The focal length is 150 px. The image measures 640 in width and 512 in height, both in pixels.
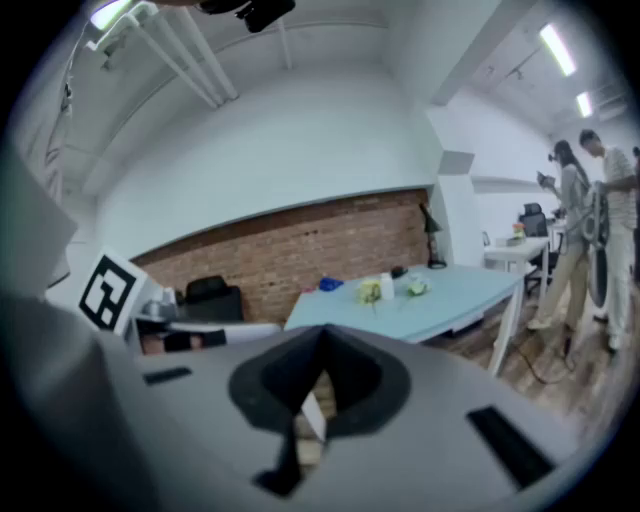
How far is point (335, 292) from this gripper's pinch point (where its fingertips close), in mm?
898

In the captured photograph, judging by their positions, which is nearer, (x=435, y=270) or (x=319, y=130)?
(x=435, y=270)

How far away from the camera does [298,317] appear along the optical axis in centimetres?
69.8

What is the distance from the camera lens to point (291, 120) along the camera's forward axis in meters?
1.046

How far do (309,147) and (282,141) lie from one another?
240 mm

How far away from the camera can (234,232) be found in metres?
1.216

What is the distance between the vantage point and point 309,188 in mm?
1061

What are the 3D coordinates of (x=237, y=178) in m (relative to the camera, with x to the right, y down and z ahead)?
(-0.711, -0.592, 1.067)

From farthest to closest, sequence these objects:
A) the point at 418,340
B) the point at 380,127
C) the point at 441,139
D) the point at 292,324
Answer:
the point at 380,127
the point at 441,139
the point at 292,324
the point at 418,340

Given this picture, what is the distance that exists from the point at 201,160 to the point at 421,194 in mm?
2080

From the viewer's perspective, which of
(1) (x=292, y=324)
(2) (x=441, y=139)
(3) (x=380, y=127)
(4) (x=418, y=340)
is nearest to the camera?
(4) (x=418, y=340)

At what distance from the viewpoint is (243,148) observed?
105.8cm

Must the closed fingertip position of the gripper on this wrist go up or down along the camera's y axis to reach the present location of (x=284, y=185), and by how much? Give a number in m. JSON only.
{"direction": "up", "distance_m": 0.544}

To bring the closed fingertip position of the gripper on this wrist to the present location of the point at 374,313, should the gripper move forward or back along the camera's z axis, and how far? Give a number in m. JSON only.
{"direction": "forward", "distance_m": 0.499}

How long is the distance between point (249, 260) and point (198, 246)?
0.601 metres

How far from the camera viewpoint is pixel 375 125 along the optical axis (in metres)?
1.038

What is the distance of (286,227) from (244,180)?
1.710 feet

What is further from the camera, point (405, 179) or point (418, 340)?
point (405, 179)

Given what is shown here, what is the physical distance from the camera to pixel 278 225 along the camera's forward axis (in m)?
1.208

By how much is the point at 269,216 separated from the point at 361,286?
928 millimetres

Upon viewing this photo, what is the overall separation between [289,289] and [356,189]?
3.150ft

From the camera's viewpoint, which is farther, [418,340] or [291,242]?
[291,242]

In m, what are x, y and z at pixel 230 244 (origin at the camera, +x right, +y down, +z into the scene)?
(-0.839, -0.053, 1.220)

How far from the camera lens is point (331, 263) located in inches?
47.71

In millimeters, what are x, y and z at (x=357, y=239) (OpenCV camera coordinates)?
(273, -89, 1204)

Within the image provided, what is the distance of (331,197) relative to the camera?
1092 mm

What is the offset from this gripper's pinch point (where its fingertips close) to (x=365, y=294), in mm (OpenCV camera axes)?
(213, 166, 609)
